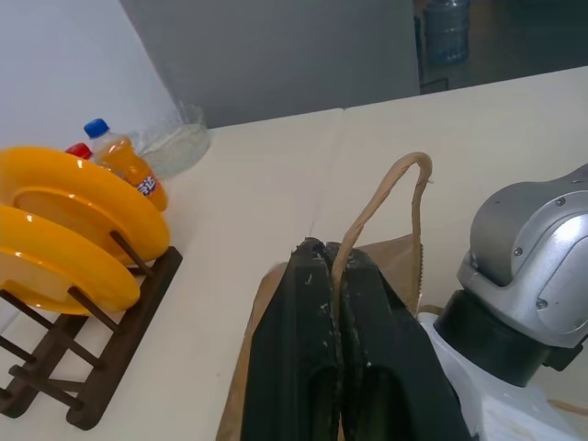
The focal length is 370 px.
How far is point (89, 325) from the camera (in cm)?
42.2
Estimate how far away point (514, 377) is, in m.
0.177
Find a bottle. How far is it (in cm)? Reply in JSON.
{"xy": [113, 152], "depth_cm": 48.3}
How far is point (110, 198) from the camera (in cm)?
34.4
